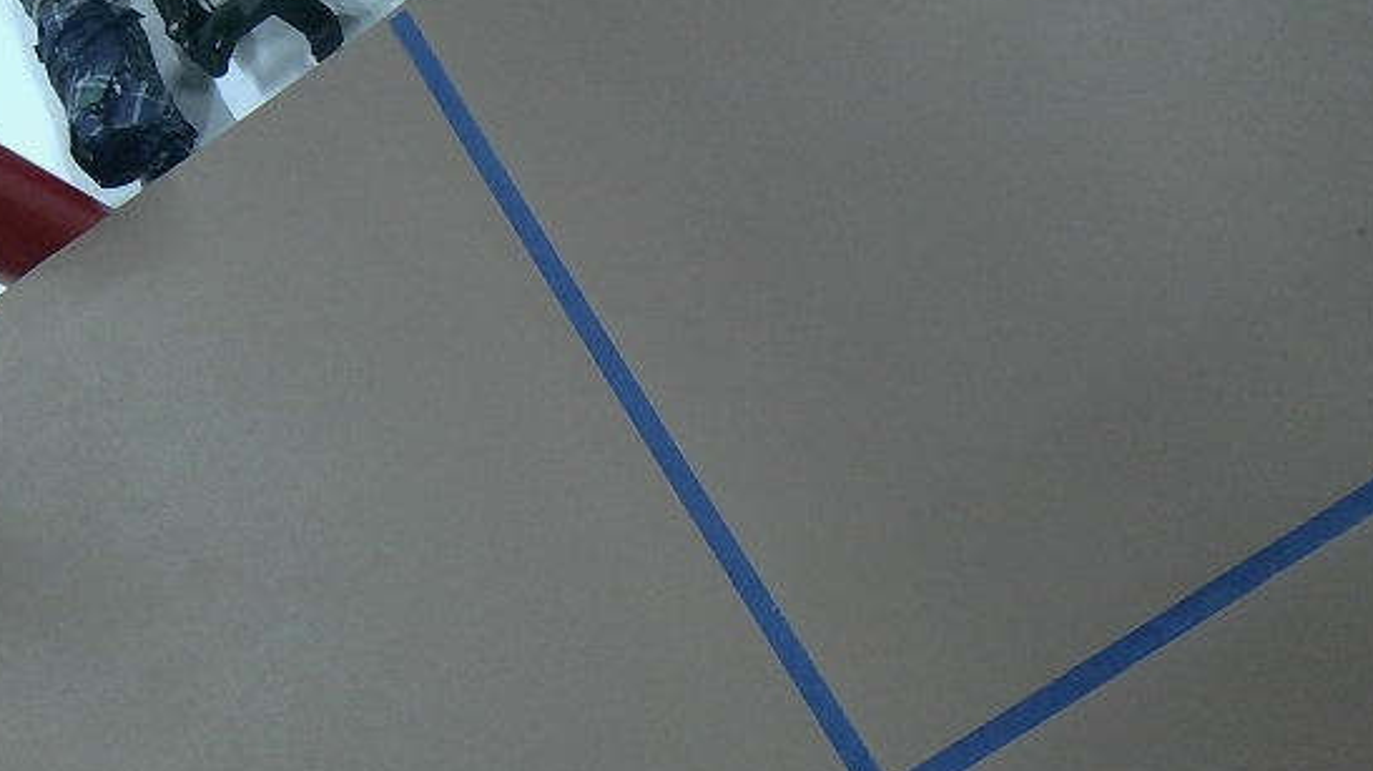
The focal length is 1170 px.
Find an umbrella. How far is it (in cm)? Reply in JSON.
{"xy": [131, 131], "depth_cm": 60.3}
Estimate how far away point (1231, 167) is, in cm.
43.6
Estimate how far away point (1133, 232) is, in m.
0.439
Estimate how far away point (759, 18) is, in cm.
48.4
